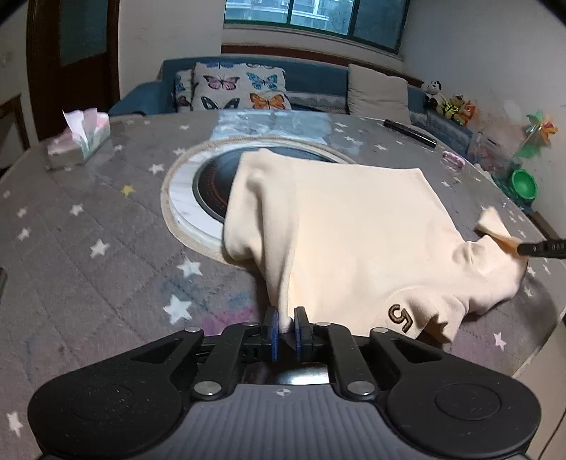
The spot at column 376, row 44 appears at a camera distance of 218.3 centimetres.
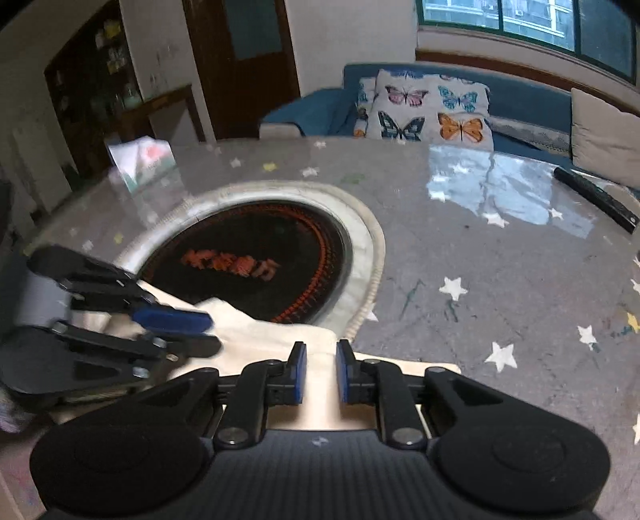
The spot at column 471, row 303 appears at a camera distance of 20.4 centimetres.
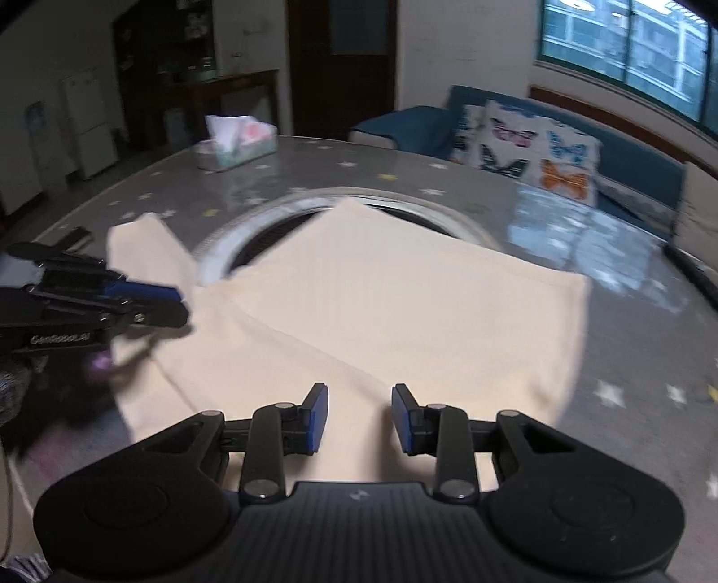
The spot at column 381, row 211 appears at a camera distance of 38.1 centimetres.
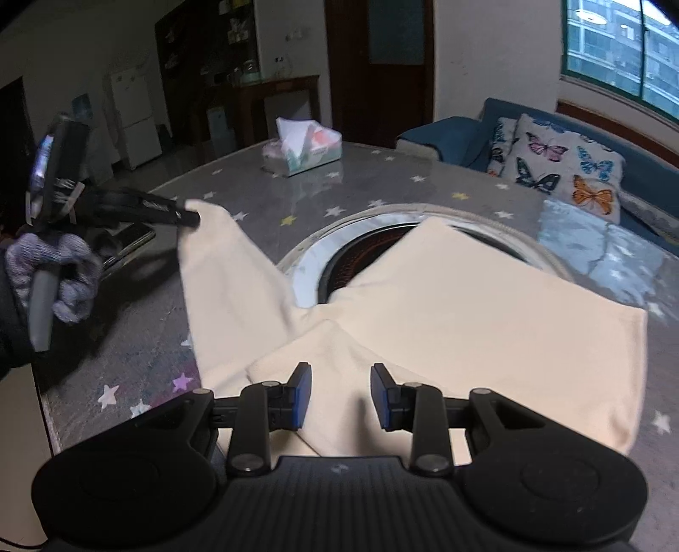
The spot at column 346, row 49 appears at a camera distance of 187.7 centimetres.
